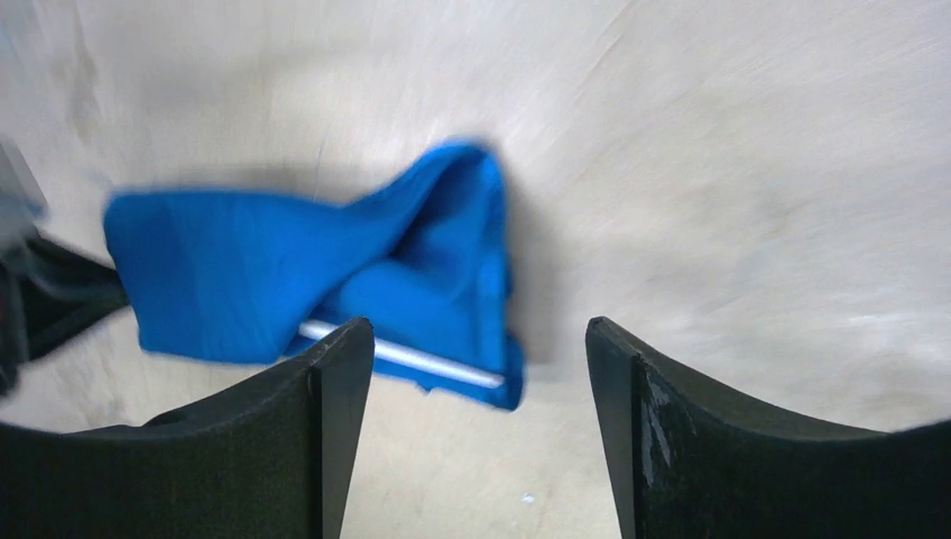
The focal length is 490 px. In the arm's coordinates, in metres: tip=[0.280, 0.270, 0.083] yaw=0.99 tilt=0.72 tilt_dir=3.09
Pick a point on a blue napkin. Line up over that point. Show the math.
Blue napkin: pixel (242, 263)
Going straight down, the gripper lands at: (551, 266)
Gap right in the image: about -0.151 m
Gap up in the image: about -0.005 m
Image right, in the arm's axes = (cos(yaw), sin(yaw)) = (cos(0.99), sin(0.99)) = (0.549, 0.836)
Image up, in the arm's axes = (-sin(yaw), cos(yaw)) = (-0.836, 0.549)
Move = gap right * image right + gap up * image up = -0.151 * (0.549, 0.836) + (-0.005) * (-0.836, 0.549) = (-0.079, -0.129) m
New position = tip + move = (0.280, 0.270) + (-0.079, -0.129) = (0.201, 0.141) m
Distance to move = sqrt((-0.079)^2 + (-0.129)^2) = 0.151 m
Already lined up (within 0.02 m)? 0.151 >= 0.02, so no
